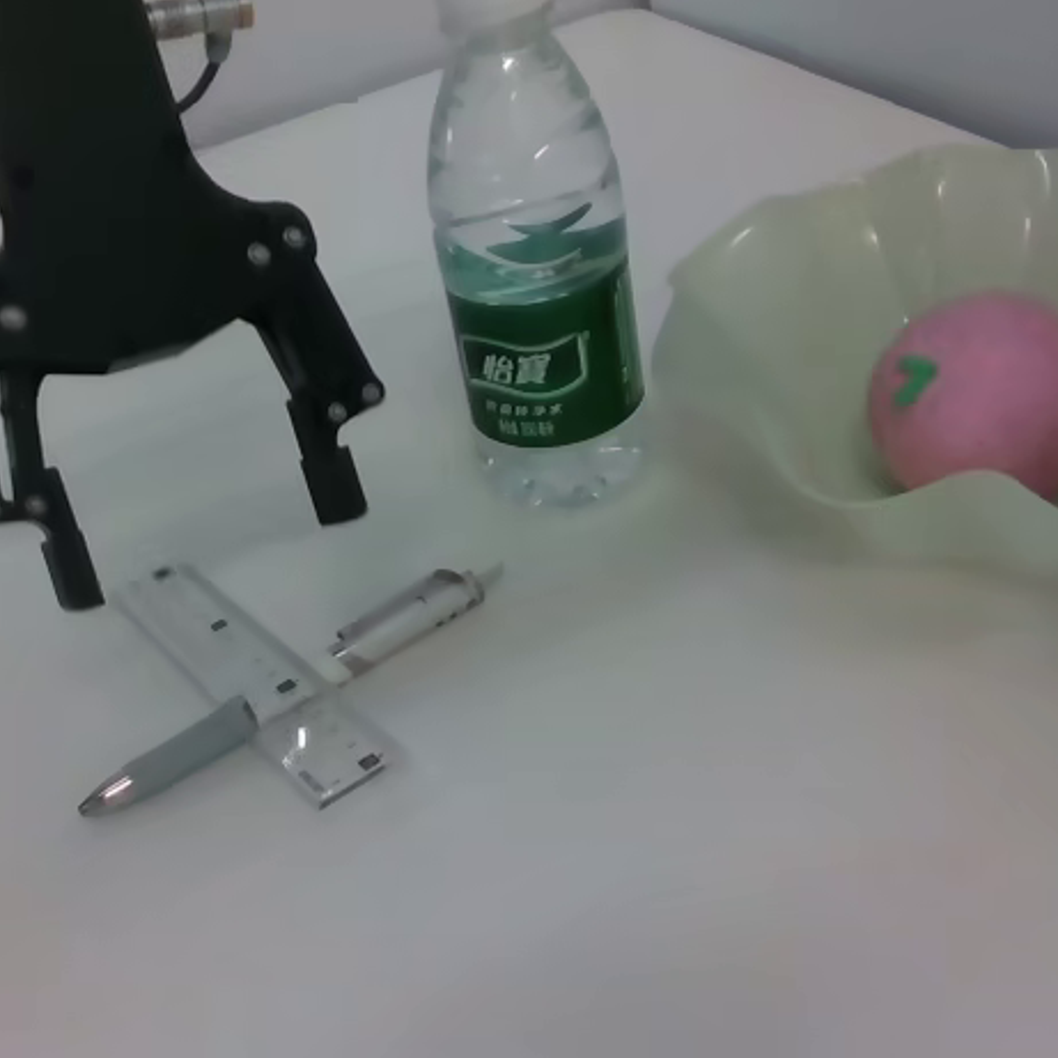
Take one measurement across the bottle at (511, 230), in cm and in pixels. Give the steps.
Physical span ≈ 5.8 cm
Endpoints: (435, 240), (624, 216)
Span in pixels = √((624 - 435)² + (240 - 216)²) = 191 px
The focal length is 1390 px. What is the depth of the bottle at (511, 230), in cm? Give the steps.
Distance from the camera = focal length × physical span / span in pixels = 1390 × 5.8 / 191 = 42.2 cm
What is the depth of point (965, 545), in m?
0.39
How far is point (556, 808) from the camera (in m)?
0.36
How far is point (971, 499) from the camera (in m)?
0.35
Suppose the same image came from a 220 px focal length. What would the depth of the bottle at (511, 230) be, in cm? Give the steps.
Distance from the camera = focal length × physical span / span in pixels = 220 × 5.8 / 191 = 6.7 cm
